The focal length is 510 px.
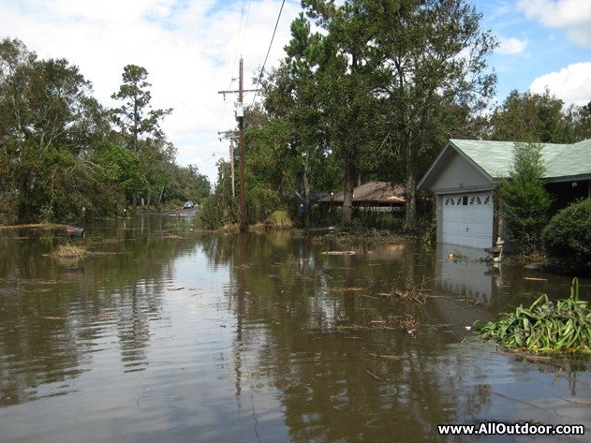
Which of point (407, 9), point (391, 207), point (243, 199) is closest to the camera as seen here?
point (407, 9)

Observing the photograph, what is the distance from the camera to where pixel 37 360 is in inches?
272

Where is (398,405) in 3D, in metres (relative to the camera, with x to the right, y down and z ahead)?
(1.06, 1.88, 5.26)

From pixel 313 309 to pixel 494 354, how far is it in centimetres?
390

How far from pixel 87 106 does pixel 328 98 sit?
33799 millimetres

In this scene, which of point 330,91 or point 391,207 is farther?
point 391,207

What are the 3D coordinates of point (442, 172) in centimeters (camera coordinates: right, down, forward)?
(707, -234, 2470)

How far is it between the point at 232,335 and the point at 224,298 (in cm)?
333

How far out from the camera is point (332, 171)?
4381cm

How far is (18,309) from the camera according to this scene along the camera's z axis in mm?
10052

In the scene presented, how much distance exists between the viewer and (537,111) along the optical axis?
48885mm

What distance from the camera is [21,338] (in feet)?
26.2

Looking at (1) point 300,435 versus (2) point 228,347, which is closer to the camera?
(1) point 300,435

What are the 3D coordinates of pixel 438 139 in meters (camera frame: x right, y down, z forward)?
(8.62, -4.96, 30.90)

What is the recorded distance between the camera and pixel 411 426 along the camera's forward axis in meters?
4.78

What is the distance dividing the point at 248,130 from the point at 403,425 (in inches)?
1817

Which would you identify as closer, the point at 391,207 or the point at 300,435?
the point at 300,435

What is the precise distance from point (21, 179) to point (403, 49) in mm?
30840

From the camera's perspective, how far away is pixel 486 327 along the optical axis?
7.99 m

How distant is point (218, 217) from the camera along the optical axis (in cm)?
3795

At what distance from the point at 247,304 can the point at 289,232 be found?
25.9 meters

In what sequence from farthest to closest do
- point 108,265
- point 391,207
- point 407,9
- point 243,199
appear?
point 391,207 > point 243,199 > point 407,9 > point 108,265

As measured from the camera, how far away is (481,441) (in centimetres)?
451
